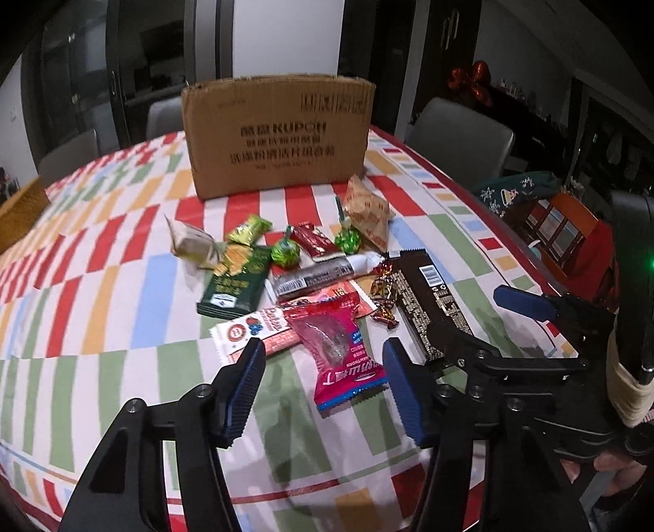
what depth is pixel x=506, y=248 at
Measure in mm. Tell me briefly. The range from the camera to pixel x=506, y=248 is 285 mm.
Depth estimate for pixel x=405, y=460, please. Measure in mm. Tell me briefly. Pixel x=405, y=460 appears at a camera distance of 122 mm.
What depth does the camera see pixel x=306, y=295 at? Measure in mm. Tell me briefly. Along the camera's viewing axis, pixel x=306, y=295 is 201 mm out.
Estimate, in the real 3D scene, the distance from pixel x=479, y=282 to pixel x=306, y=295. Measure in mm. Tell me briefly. The distance of pixel x=479, y=282 from pixel x=306, y=295 is about 185 mm.
